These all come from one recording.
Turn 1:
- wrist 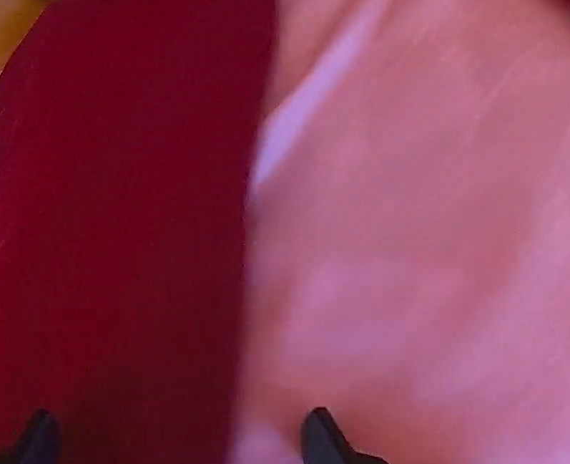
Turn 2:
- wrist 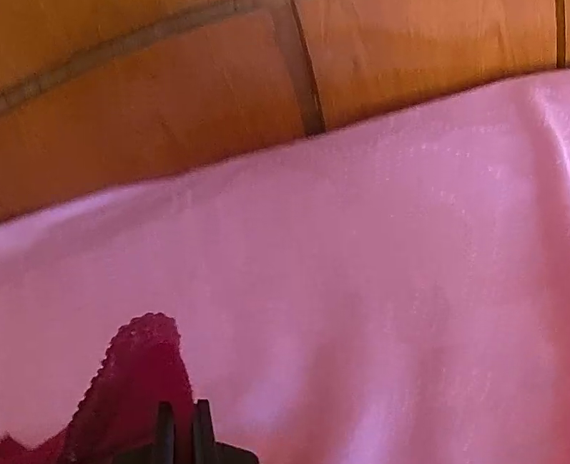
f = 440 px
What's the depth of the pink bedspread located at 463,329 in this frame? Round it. 22 centimetres
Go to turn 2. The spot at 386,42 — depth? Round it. 41 centimetres
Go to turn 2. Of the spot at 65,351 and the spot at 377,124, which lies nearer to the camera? The spot at 65,351
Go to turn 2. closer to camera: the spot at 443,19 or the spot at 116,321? The spot at 116,321
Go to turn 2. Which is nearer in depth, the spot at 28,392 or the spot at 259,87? The spot at 28,392
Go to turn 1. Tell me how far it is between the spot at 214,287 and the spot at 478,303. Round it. 10 centimetres
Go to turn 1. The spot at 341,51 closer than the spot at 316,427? No
